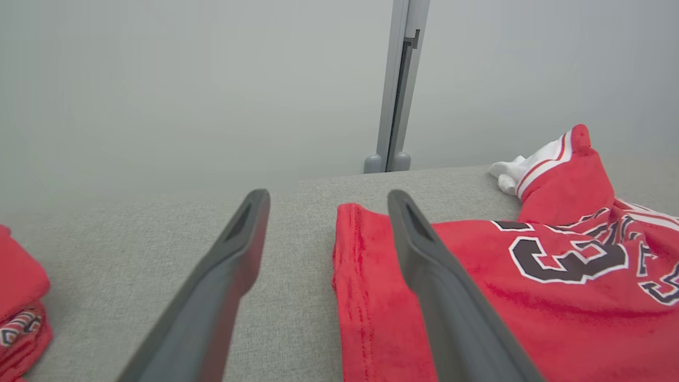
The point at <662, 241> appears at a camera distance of 27.5 cm.
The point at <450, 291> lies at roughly 7.0 cm from the camera.
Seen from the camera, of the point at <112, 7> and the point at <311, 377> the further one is the point at <112, 7>.
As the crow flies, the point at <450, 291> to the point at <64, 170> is 75.6 cm.
